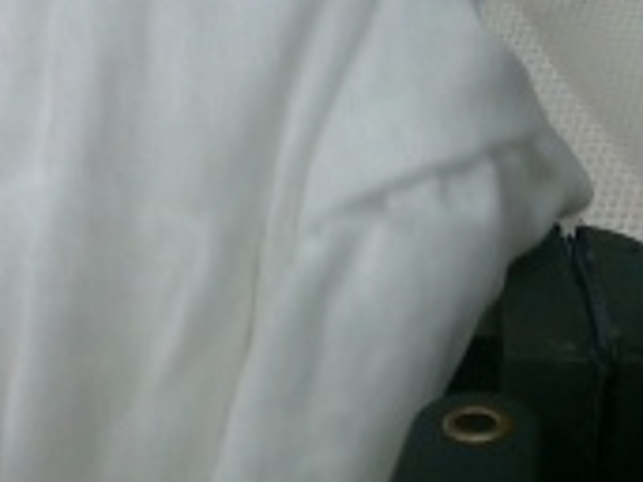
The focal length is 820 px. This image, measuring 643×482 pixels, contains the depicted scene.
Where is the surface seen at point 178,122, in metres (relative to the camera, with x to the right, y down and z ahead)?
(-0.019, -0.016, 0.119)

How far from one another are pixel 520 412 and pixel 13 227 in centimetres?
7.5

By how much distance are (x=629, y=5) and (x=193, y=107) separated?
23.9cm

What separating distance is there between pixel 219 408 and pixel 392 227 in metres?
0.03

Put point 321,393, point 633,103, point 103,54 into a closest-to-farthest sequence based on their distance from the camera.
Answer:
point 321,393 → point 103,54 → point 633,103

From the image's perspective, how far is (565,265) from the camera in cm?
10.3

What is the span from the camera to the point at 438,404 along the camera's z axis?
0.250 feet

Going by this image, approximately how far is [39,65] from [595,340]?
3.45 inches

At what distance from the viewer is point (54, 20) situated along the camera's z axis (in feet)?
0.42

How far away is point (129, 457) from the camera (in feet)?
0.36

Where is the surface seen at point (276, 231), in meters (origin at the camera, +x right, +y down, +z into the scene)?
(-0.005, -0.001, 0.112)

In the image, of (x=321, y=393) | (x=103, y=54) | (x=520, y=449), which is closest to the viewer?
(x=520, y=449)

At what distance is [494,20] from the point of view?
1.020 feet

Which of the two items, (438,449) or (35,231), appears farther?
(35,231)

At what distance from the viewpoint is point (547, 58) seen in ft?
0.96

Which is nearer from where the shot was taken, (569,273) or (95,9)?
(569,273)

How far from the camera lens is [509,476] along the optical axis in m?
0.07

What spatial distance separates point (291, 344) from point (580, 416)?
36mm

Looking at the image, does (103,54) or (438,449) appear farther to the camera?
(103,54)

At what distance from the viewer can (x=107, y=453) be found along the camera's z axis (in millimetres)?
110

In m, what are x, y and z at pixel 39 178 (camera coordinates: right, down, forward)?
(-0.036, -0.008, 0.119)

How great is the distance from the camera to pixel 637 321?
0.08m
